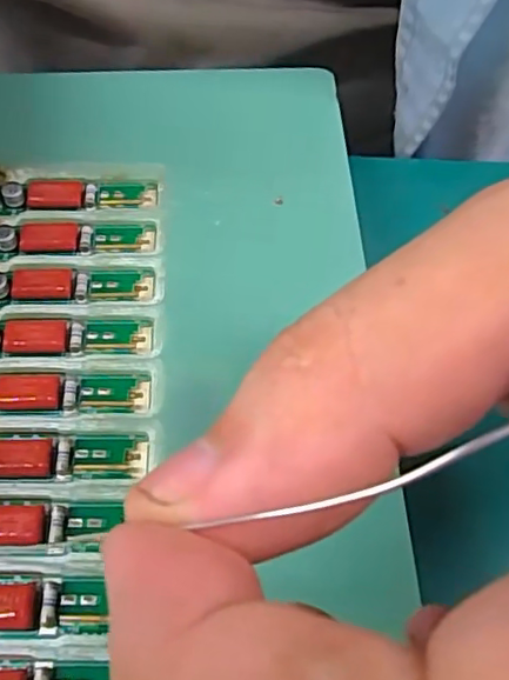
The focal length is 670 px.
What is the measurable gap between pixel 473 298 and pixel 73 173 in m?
0.154

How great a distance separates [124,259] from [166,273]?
0.044 feet

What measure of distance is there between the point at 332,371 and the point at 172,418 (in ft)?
0.292

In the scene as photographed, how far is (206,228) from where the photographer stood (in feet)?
0.625

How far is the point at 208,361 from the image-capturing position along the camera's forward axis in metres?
0.167

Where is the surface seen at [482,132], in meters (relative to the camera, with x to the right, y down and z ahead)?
(0.081, -0.075, 0.254)

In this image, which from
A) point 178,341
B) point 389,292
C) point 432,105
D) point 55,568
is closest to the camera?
point 389,292

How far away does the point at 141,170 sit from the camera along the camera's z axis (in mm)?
203

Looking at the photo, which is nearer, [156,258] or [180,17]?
[156,258]

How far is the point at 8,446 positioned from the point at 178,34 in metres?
0.176

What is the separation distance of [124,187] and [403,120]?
0.352ft

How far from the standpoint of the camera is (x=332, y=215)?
0.645 ft

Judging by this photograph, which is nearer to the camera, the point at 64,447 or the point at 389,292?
the point at 389,292

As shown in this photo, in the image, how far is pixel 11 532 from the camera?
0.142m

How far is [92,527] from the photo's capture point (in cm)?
14.9

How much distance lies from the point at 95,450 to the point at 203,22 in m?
0.174

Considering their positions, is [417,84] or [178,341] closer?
[178,341]

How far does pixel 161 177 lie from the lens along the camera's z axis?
0.202m

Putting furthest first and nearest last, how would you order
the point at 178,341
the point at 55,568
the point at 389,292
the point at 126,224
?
the point at 126,224 → the point at 178,341 → the point at 55,568 → the point at 389,292

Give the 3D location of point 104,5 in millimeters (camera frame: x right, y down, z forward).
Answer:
(-59, -129, 253)

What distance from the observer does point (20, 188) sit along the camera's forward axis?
193 mm

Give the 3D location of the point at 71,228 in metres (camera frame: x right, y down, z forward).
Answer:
(-0.054, -0.032, 0.189)

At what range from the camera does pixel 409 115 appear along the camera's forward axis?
24.2 cm
